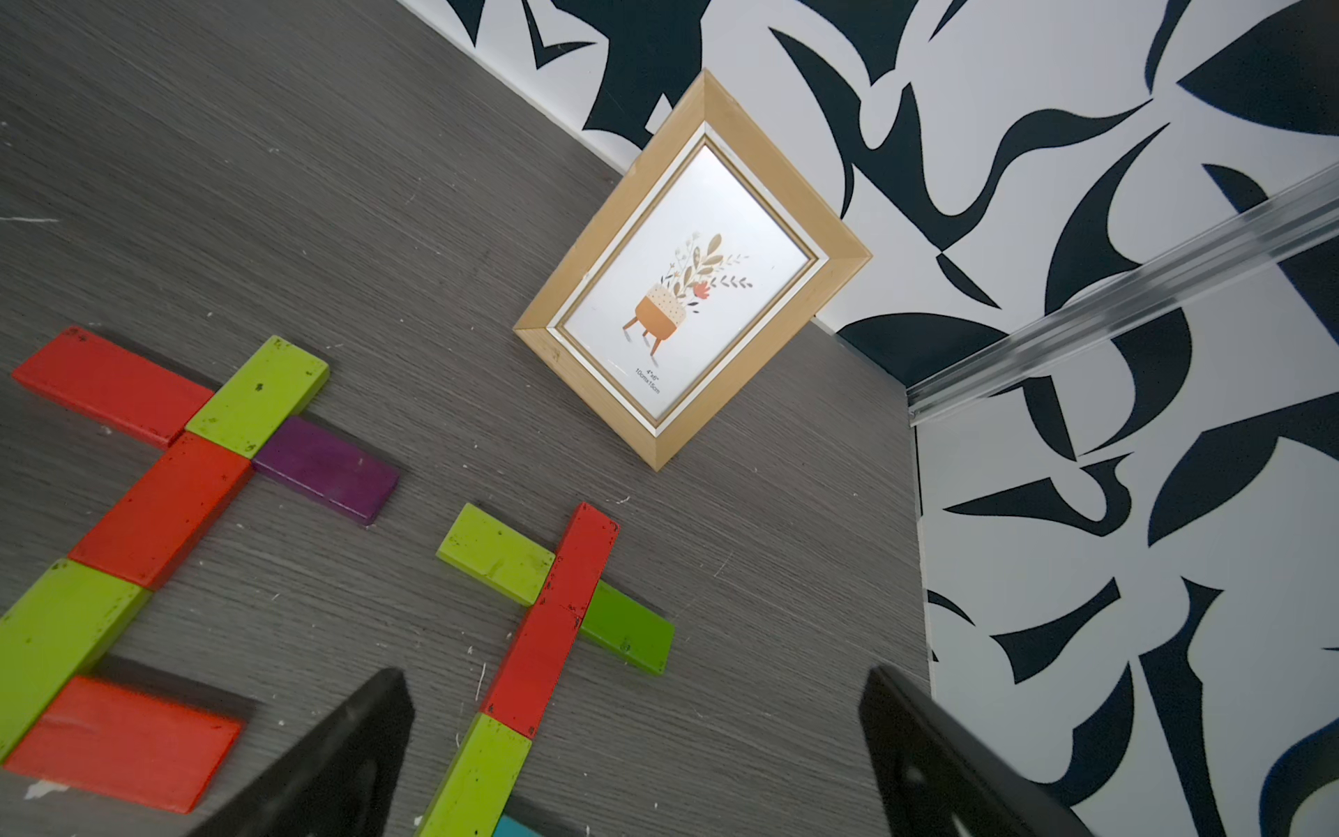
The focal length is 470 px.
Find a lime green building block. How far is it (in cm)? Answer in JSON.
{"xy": [471, 794], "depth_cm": 21.6}
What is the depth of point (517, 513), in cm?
29.2
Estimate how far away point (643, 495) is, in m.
0.343
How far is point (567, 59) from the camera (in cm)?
44.4
